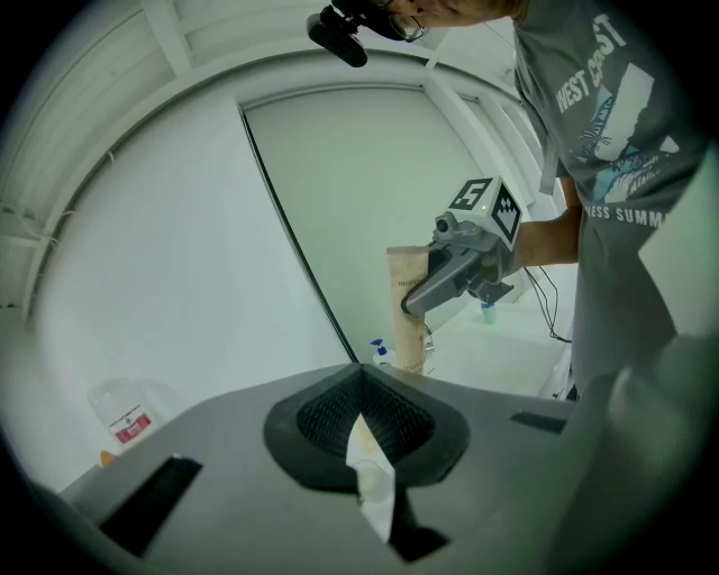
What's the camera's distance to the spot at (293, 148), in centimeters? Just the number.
74.5
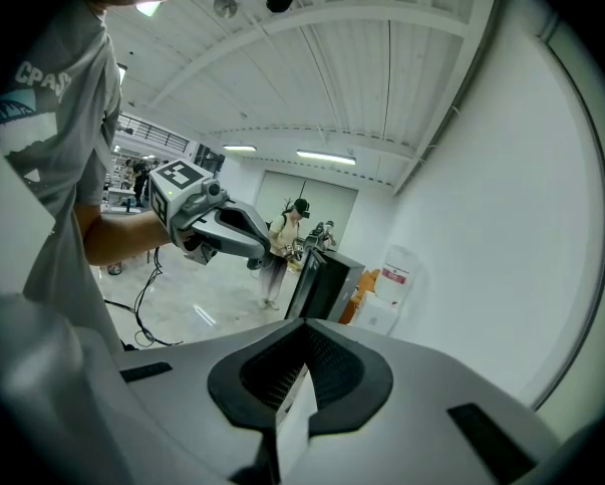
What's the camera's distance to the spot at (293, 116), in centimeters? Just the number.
209.1
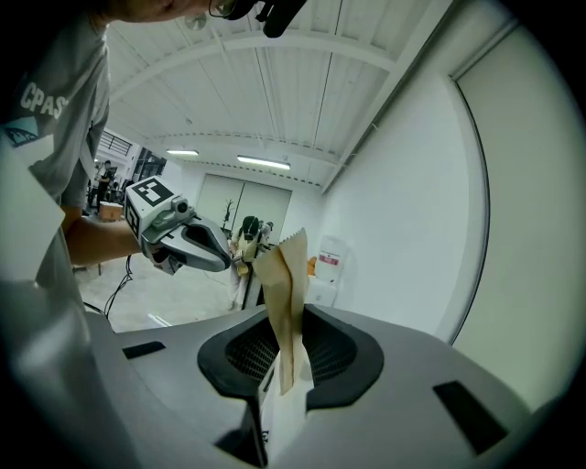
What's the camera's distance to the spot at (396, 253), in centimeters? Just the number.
67.2
